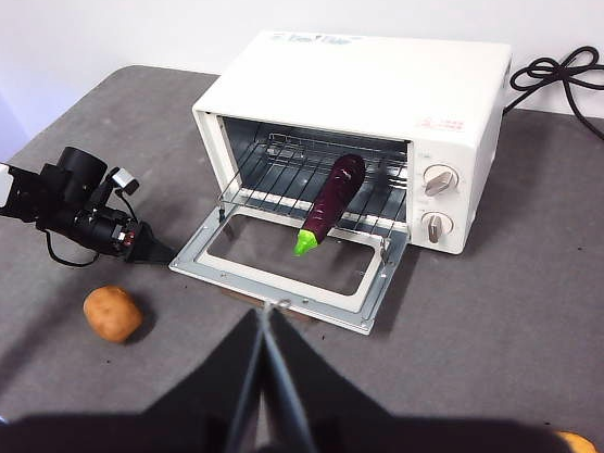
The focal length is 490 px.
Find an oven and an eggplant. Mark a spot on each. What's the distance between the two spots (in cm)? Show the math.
Oven: at (365, 107), depth ≈ 57.7 cm
Eggplant: at (330, 200), depth ≈ 61.5 cm
Difference in the image plane ≈ 11.4 cm
Depth difference = 61.5 - 57.7 = 3.8 cm
Straight-line distance = √(difference in the image plane² + depth difference²) = √(11.4² + 3.8²) = 12.0 cm
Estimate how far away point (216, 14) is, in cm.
100.0
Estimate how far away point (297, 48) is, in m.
0.70
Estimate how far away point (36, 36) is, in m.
1.31
